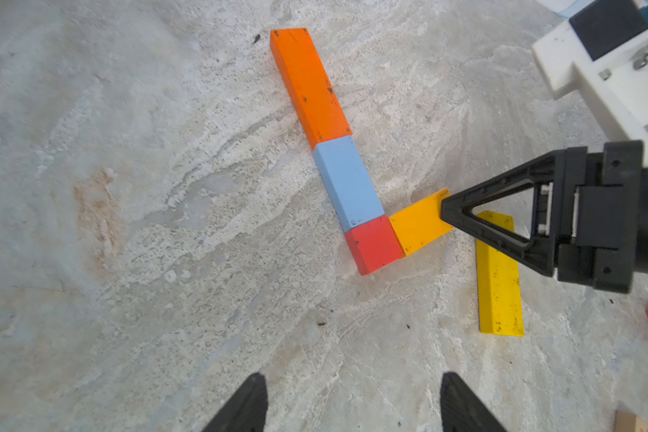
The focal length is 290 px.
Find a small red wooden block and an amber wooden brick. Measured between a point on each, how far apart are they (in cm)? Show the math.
Small red wooden block: pixel (373, 242), depth: about 19.1 cm
Amber wooden brick: pixel (418, 222), depth: about 20.8 cm
Gap in the image plane: about 3.6 cm
Depth gap = 20.8 - 19.1 = 1.7 cm
Distance = sqrt(gap in the image plane^2 + depth gap^2) = sqrt(3.6^2 + 1.7^2) = 4.0 cm
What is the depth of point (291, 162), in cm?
20.2
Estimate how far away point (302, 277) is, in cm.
18.4
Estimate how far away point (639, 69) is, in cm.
15.5
